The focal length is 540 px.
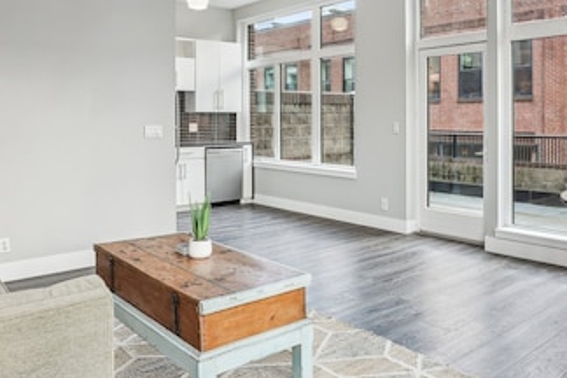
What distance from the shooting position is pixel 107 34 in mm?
4898

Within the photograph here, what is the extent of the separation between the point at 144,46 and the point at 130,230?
1679 mm

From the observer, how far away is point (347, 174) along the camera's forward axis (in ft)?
21.4

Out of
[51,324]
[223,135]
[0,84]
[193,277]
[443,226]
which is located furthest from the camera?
[223,135]

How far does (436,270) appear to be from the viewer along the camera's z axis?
441 centimetres

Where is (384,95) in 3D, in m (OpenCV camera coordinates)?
(1.14, -1.06, 5.87)

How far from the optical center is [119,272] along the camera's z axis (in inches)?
121

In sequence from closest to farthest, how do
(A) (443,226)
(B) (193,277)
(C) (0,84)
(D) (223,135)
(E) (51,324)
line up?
1. (E) (51,324)
2. (B) (193,277)
3. (C) (0,84)
4. (A) (443,226)
5. (D) (223,135)

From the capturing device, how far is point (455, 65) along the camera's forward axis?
5134 mm

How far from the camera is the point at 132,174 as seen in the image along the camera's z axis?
517 cm

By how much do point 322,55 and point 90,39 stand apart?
299cm

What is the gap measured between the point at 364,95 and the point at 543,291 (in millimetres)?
3127

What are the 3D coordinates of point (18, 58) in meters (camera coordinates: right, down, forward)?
(-2.08, -1.06, 4.55)

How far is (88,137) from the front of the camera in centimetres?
491

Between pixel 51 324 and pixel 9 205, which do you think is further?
pixel 9 205

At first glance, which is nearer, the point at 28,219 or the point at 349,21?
the point at 28,219

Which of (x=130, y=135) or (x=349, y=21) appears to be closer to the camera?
(x=130, y=135)

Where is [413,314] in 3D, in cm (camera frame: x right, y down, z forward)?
(86, 80, 352)

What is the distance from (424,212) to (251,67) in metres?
3.83

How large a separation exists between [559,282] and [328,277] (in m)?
1.77

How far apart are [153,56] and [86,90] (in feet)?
2.16

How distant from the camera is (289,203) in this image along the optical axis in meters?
7.48

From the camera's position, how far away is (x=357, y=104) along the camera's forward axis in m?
6.24
